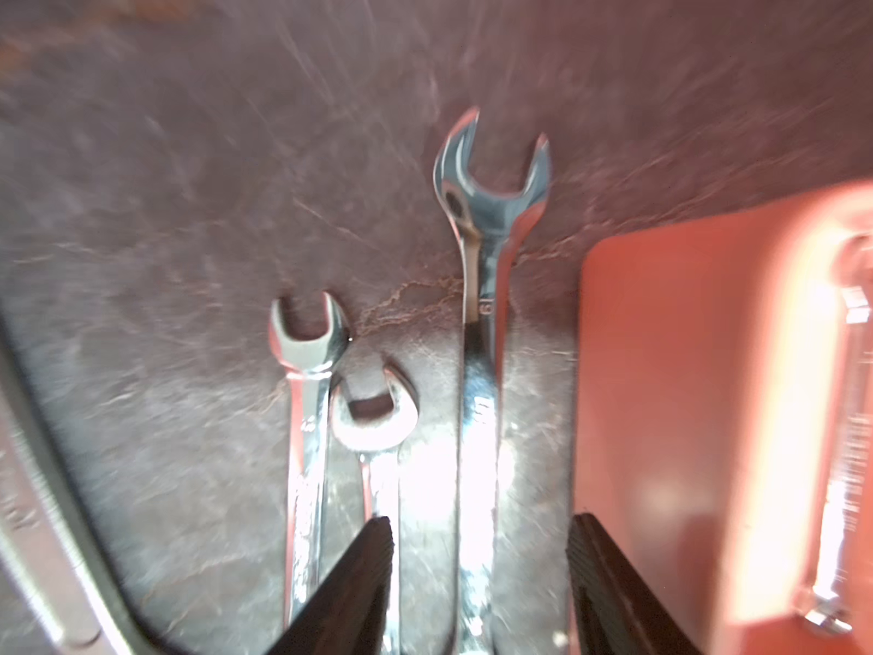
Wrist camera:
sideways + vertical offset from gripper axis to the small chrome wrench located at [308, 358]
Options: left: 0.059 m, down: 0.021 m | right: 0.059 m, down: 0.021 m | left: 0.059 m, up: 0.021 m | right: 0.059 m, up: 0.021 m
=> left: 0.059 m, up: 0.021 m
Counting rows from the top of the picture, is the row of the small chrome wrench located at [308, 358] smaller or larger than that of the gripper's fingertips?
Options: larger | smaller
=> smaller
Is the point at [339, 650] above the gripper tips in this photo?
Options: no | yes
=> no
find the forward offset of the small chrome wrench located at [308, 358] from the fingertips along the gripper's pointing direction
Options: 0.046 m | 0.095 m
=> 0.046 m
